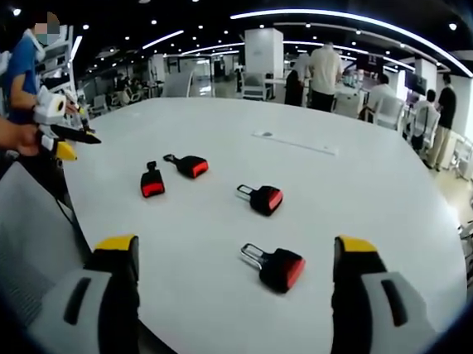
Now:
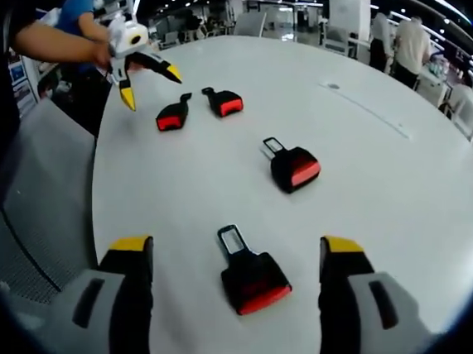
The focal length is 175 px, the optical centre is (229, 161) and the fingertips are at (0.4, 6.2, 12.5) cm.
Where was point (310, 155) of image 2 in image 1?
[273, 188]
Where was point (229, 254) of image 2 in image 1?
[256, 259]
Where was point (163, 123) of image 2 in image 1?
[148, 190]
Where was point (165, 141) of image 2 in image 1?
[154, 205]
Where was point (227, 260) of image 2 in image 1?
[257, 265]
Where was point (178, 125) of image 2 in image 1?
[162, 189]
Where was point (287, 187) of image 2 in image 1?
[267, 212]
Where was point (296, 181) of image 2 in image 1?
[272, 206]
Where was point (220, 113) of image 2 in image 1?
[192, 175]
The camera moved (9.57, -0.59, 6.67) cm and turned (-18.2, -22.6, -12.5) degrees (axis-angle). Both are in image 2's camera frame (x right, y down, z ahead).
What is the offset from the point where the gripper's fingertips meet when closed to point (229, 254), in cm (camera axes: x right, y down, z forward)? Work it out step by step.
Match in image 1: (256, 259)
Lens distortion: significant, but it mostly cancels in the depth
With the camera's turn undone = (256, 259) rotated by (18.2, 22.6, 12.5) degrees = (309, 213)
Disparity in x = 309 - 229 = 80 px
Pixels from centre = 309 - 229 = 80 px
Depth = (focal length * move right - pixels from centre * move ahead) / disparity = (175 * 9.57 - 80 * 6.67) / 80 = (1674.75 - 533.6) / 80 = 1141.15 / 80 = 14.3 cm
Right of the camera ≈ -0.1 cm
Down from the camera ≈ 8.5 cm
Offset = (right, down, depth) - fingertips = (-0.1, 8.5, 14.3) - (0.4, 6.2, 12.5) = (-0.5, 2.3, 1.8) cm
Would the fingertips close on that exact spot? no
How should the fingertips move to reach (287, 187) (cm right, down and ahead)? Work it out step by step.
Match in image 1: (267, 212)
Lens distortion: small
With the camera's turn undone = (267, 212) rotated by (18.2, 22.6, 12.5) degrees = (338, 174)
Disparity in x = 338 - 287 = 51 px
Pixels from centre = 338 - 229 = 109 px
Depth = (focal length * move right - pixels from centre * move ahead) / disparity = (175 * 9.57 - 109 * 6.67) / 51 = (1674.75 - 727.03) / 51 = 947.72 / 51 = 18.6 cm
Right of the camera ≈ 6.4 cm
Down from the camera ≈ 2.9 cm
Offset = (right, down, depth) - fingertips = (6.4, 2.9, 18.6) - (0.4, 6.2, 12.5) = (6.0, -3.3, 6.1) cm
Would the fingertips close on that exact spot? no
